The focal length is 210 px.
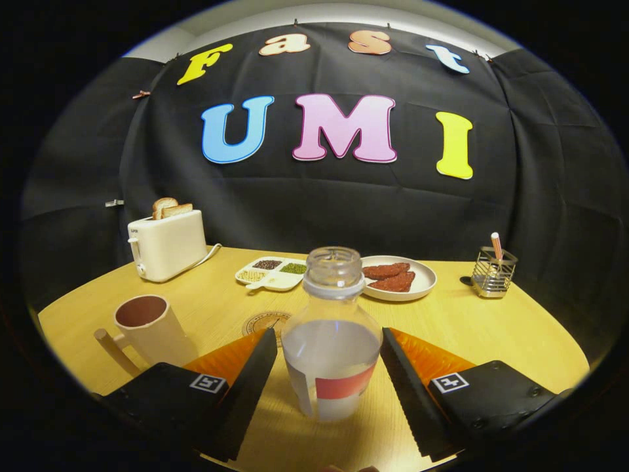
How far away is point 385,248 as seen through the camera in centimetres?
70.0

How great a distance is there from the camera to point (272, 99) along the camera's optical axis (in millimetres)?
635

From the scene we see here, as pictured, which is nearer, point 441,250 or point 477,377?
point 477,377

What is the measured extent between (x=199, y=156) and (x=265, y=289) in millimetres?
696

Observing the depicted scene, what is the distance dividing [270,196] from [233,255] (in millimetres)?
257

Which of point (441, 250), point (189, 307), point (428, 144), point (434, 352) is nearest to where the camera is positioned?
point (434, 352)

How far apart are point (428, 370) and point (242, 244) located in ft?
2.54

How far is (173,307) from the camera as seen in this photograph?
0.32m

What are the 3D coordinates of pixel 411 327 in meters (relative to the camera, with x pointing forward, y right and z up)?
(0.257, 0.136, -0.149)

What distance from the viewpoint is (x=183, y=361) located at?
17.3 cm

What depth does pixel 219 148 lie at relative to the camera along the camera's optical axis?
2.309 ft

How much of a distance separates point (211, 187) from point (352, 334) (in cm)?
81.0

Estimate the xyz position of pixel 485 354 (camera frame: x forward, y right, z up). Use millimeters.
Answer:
(171, 221, -179)

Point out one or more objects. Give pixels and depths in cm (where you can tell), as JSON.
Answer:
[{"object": "wire holder", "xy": [493, 270]}, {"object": "wooden table", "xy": [498, 334], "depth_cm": 20.0}, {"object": "beige cup", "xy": [147, 328]}, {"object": "white toaster", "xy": [167, 246], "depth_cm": 43.9}, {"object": "round brown coaster", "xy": [265, 321], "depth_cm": 27.5}]

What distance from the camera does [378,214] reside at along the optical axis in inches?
26.67

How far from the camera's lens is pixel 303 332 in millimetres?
109

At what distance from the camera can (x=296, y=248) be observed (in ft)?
2.45

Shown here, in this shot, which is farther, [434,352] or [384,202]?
[384,202]
